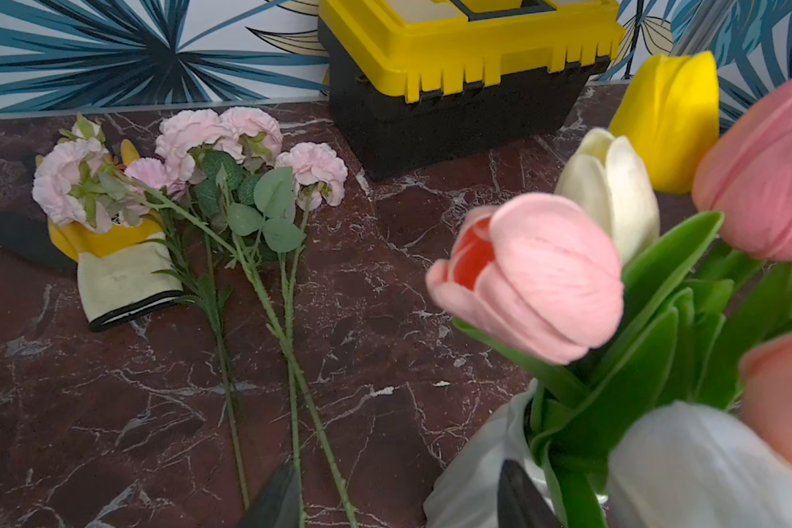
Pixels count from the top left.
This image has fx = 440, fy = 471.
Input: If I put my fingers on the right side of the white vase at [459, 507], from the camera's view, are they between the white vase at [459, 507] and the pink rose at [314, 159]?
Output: no
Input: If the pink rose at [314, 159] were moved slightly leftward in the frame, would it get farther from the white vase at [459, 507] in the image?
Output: yes
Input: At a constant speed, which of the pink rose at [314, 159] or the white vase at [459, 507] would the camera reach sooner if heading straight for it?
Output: the white vase
